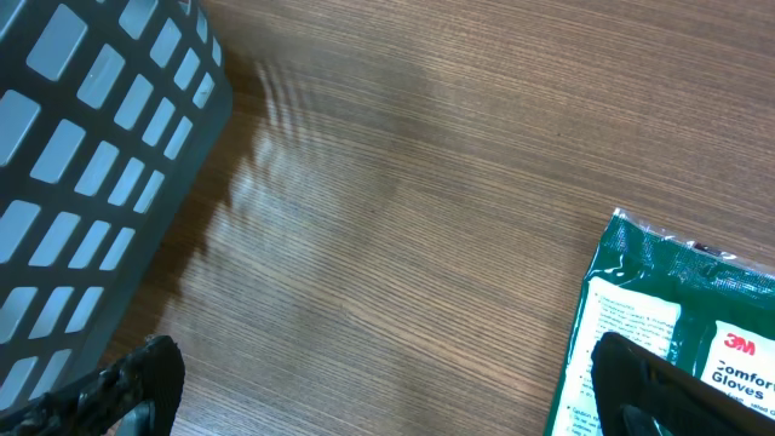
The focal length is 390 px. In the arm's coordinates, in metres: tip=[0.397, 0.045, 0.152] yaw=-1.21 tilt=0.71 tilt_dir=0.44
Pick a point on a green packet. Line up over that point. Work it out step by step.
Green packet: at (673, 292)
Spot straight below the gripper: (404, 334)
Offset right in the picture ≈ 0.164 m
Offset up in the picture ≈ 0.026 m
Picture right, in the arm's axes = (cos(yaw), sin(yaw)) = (cos(-1.21), sin(-1.21)) = (0.353, -0.936)
Picture up, in the arm's axes = (-sin(yaw), cos(yaw)) = (0.936, 0.353)
Move = offset right · picture right + offset up · picture up = 0.164 · (0.353, -0.936) + 0.026 · (0.936, 0.353) = (0.082, -0.144) m
Target = tip + move = (0.397, 0.045) + (0.082, -0.144) = (0.479, -0.099) m
Length of the move = √(0.082² + (-0.144)²) = 0.166 m
Already lined up (within 0.02 m)? 0.166 ≥ 0.02, so no
